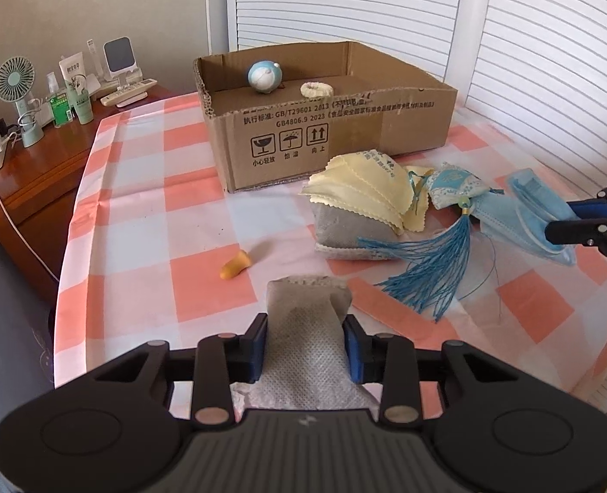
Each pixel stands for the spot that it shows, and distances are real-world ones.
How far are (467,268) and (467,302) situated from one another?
0.03 m

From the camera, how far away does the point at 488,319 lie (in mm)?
193

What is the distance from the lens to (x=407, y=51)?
20.91 inches

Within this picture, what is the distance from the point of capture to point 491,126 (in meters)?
0.39

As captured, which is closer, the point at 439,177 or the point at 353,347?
the point at 353,347

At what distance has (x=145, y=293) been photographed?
0.21 metres

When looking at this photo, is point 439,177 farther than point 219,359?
Yes

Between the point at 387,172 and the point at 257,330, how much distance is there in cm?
19.9

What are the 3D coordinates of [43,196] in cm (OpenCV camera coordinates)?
(-44.7, -8.5, 41.7)

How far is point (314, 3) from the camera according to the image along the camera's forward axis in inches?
23.74

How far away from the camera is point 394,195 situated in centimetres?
25.6

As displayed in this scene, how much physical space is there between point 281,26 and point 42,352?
0.92 metres

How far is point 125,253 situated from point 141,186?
85 millimetres

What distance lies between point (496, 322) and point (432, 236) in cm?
8.7

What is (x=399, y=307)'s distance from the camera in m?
0.20

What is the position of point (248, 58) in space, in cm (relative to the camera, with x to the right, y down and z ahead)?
(-8.0, -26.9, 40.2)

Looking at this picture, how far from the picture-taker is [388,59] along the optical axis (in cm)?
37.1

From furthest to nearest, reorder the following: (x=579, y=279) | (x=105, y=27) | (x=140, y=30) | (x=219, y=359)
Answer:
(x=140, y=30) > (x=105, y=27) > (x=579, y=279) > (x=219, y=359)

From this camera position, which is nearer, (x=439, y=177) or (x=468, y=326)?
(x=468, y=326)

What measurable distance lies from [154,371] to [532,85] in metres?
0.57

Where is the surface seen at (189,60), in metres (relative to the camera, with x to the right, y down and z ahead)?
(-0.367, -0.593, 0.864)

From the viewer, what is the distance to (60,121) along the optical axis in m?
0.52

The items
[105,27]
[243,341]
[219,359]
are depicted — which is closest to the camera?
[219,359]
